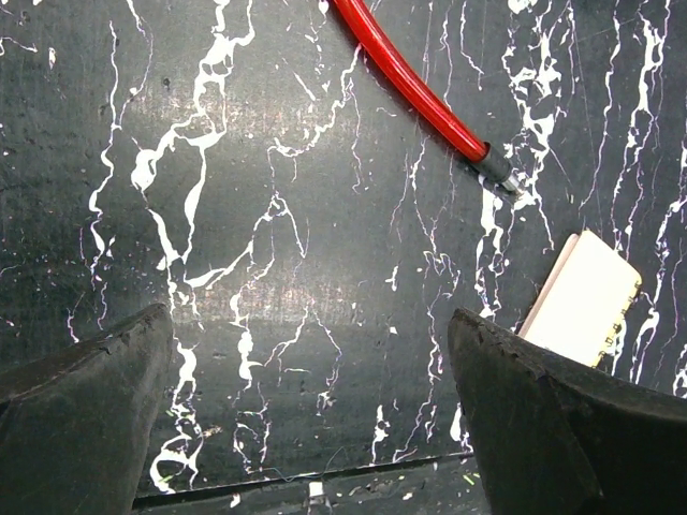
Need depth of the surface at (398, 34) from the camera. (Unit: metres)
0.274 m or so.
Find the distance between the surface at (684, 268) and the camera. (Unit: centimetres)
41.9 cm, roughly.
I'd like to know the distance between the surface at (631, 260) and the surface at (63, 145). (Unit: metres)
Close to 0.411 m.
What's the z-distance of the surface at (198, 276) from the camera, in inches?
Roughly 9.8 in.
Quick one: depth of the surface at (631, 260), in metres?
It's about 0.389 m away.
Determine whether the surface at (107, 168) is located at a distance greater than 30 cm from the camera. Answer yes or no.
No.
